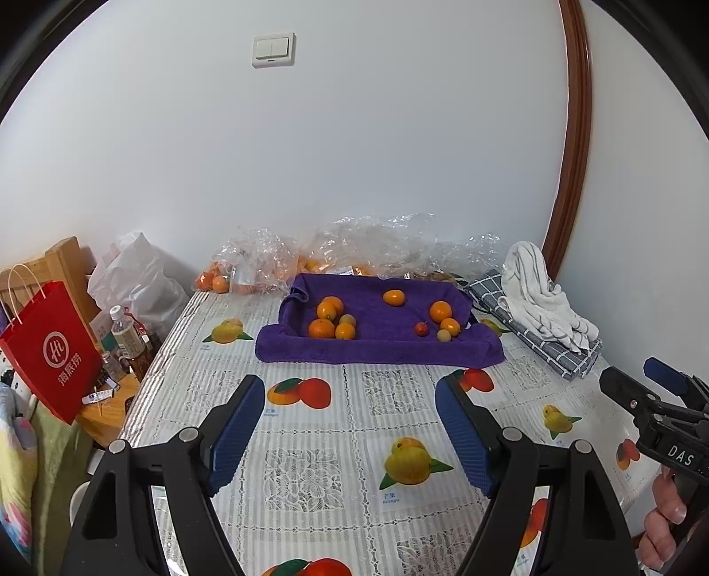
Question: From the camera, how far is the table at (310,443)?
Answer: Along the camera's viewing axis, the table at (310,443) is 27.6cm out.

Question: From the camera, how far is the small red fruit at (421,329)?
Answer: Along the camera's viewing axis, the small red fruit at (421,329) is 44.8cm out.

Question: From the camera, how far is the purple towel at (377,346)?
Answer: Along the camera's viewing axis, the purple towel at (377,346) is 38.2cm out.

